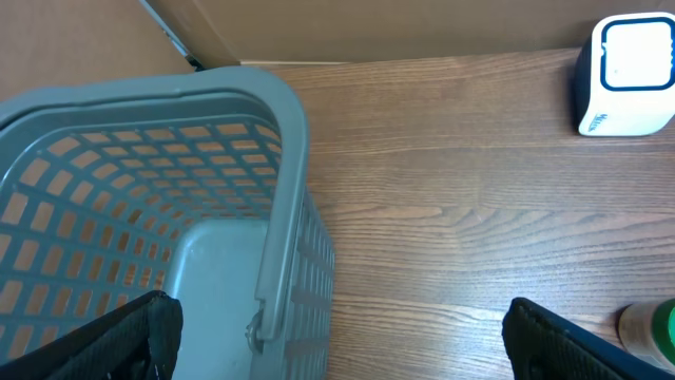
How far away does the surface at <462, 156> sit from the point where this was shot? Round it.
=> approximately 48 cm
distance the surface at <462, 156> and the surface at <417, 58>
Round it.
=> approximately 19 cm
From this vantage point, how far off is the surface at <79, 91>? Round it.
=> approximately 27 cm
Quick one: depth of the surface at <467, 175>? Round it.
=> approximately 46 cm
